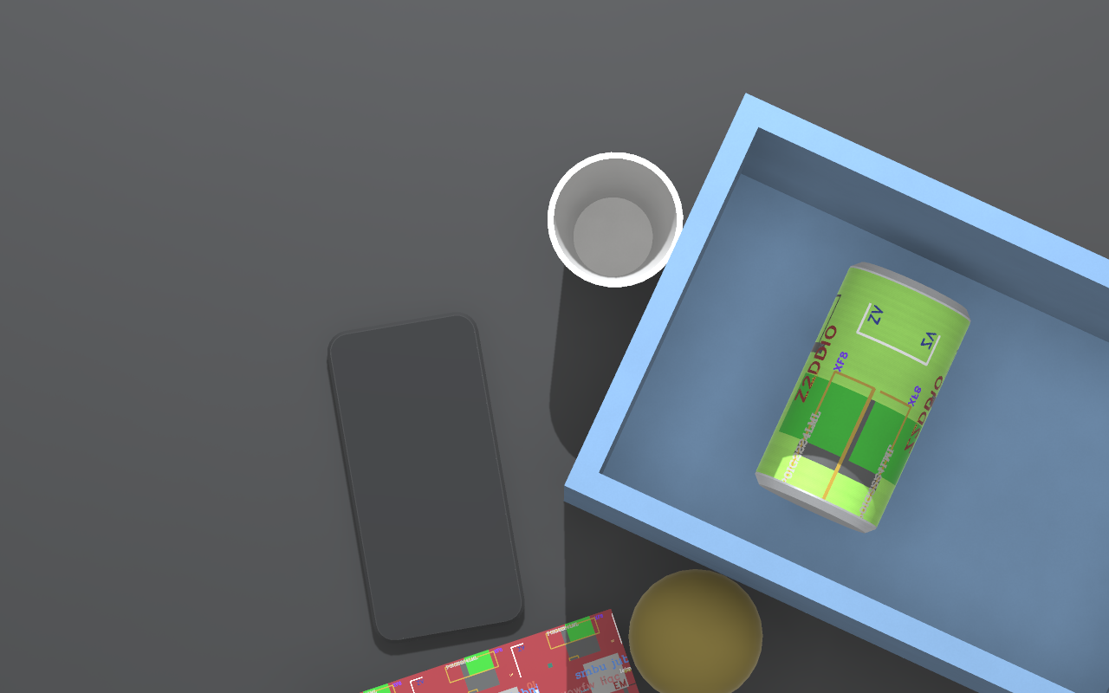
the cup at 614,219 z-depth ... 2.48 metres
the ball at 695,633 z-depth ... 2.40 metres
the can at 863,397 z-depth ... 2.41 metres
